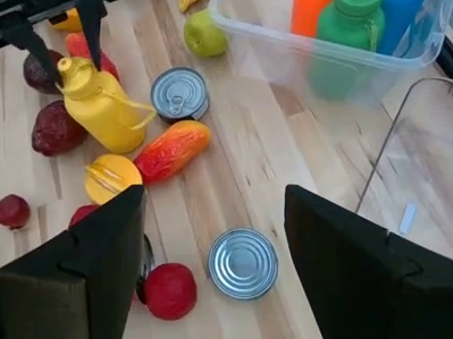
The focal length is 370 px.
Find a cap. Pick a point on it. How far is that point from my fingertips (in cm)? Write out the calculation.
Where the fingertips would meet: pixel (215, 198), depth: about 10.9 cm
Cap: pixel (73, 73), depth: about 40.6 cm
Ahead = object depth - fingertip depth = 40.6 - 10.9 = 29.7 cm
Right of the fingertips: about -12.8 cm
Down from the fingertips: about -8.8 cm
Straight-line distance = sqrt(ahead^2 + right^2 + down^2) = sqrt(29.7^2 + (-12.8)^2 + (-8.8)^2) = 33.5 cm
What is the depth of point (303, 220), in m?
0.09
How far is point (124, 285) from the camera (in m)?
0.08
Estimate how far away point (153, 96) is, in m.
0.56
